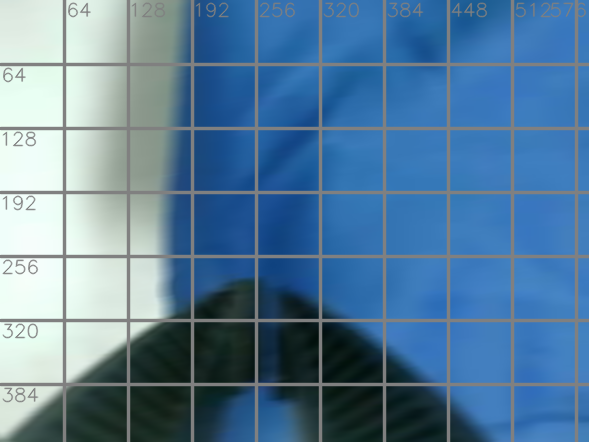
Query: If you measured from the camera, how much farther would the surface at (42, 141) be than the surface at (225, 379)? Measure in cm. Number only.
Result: 9.7
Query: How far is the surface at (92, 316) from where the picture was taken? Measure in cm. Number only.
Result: 22.9
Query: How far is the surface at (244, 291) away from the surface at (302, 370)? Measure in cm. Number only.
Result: 2.7
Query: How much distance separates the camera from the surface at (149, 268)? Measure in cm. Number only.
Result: 22.7
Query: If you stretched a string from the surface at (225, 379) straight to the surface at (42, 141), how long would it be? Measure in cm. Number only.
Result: 12.6
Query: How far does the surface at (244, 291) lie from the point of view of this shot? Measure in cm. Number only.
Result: 13.5
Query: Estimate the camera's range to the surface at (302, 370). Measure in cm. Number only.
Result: 11.1
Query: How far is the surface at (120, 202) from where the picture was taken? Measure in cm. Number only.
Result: 22.3
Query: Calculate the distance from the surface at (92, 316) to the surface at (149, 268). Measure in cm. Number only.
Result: 2.3
